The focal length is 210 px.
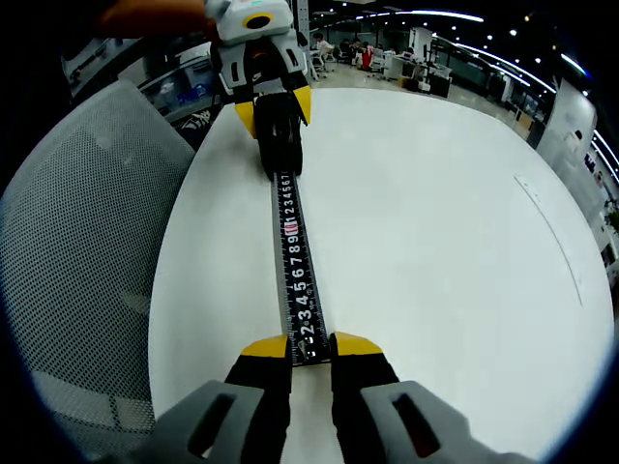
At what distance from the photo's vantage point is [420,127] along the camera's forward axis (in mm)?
315

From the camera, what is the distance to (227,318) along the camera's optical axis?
0.441 ft

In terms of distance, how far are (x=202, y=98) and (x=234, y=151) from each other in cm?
96.0

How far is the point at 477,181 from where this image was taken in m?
0.22

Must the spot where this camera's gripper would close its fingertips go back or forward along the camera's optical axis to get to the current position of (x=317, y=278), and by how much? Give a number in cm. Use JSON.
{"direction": "forward", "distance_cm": 2.6}

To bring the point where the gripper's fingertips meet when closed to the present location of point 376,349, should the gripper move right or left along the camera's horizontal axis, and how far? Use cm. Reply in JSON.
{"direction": "right", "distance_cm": 2.7}

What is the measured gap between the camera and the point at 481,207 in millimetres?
192

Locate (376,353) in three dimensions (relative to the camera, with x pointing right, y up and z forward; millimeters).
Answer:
(30, -53, 82)

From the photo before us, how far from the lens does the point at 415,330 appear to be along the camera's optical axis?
0.12 metres

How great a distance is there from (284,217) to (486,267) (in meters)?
0.20

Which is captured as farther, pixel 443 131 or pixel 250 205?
pixel 443 131

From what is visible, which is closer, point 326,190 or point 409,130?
point 326,190

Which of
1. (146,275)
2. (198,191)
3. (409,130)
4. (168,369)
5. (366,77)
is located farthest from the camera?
(366,77)

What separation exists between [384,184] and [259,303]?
0.572 feet

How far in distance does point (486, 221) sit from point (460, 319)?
0.445 feet

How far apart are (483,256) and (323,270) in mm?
164

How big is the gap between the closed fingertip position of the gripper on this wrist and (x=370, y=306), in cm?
4.1

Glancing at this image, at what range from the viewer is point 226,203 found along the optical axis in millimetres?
203

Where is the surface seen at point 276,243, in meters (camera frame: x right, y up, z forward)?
(-0.030, -0.003, 0.166)

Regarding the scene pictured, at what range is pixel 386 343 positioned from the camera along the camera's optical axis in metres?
0.12

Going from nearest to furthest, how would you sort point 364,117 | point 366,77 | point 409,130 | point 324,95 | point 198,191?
1. point 198,191
2. point 409,130
3. point 364,117
4. point 324,95
5. point 366,77

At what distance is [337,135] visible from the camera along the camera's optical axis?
0.28 meters

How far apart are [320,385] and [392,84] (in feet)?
16.72

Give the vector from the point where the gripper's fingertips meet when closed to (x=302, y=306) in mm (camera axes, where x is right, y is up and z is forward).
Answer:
(-11, 18, 1)

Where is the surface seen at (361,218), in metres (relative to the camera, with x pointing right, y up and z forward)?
(0.044, 0.019, 0.183)

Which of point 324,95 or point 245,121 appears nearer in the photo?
point 245,121

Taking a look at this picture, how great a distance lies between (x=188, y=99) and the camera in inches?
32.32
